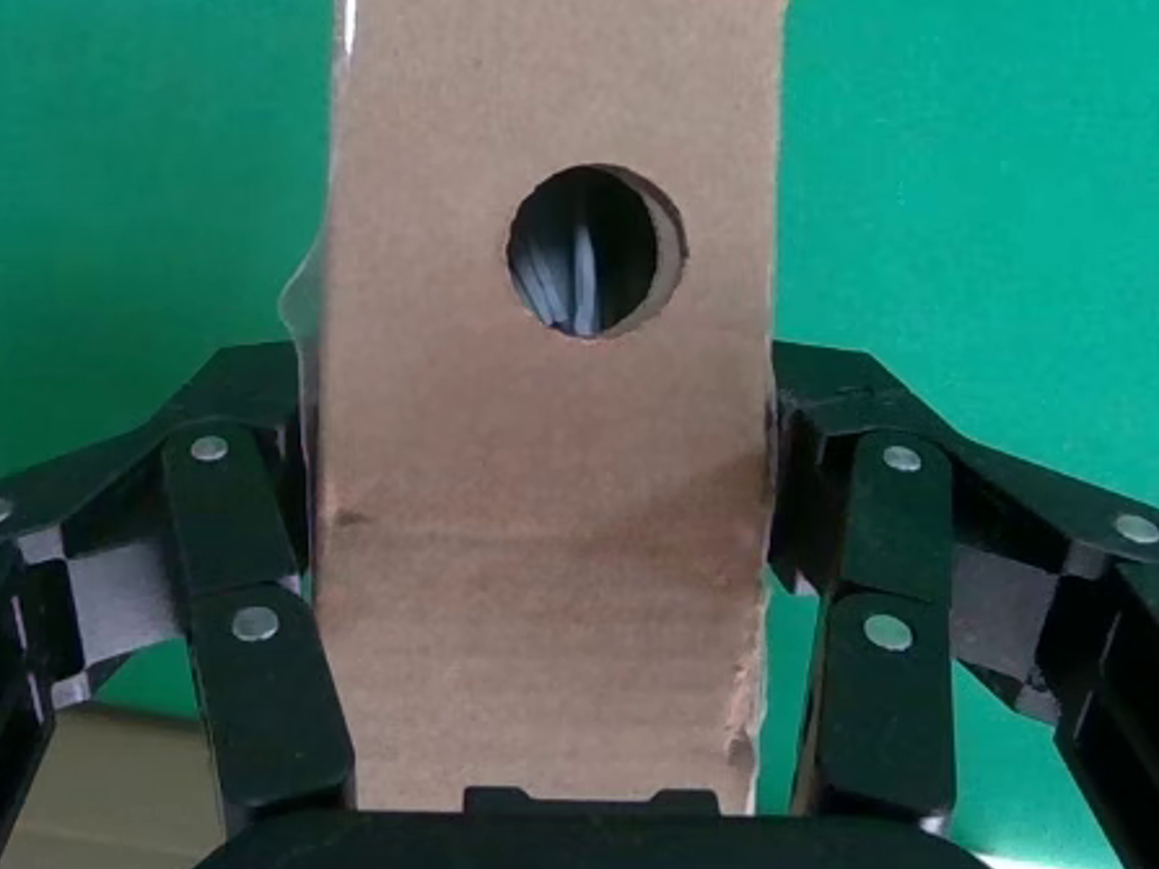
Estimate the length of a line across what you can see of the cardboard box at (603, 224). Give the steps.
Real span ≈ 4.9 cm
Edges: (327, 210), (775, 234)
Span in pixels = √((775 - 327)² + (234 - 210)²) = 449 px
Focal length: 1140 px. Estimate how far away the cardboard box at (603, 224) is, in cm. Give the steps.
Distance = focal length · real span / span in pixels = 1140 · 4.9 / 449 = 12.4 cm
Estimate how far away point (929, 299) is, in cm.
40.8
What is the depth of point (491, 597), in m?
0.122
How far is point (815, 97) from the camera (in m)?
0.410
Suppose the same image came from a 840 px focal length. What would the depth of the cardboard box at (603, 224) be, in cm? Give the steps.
Distance = focal length · real span / span in pixels = 840 · 4.9 / 449 = 9.2 cm
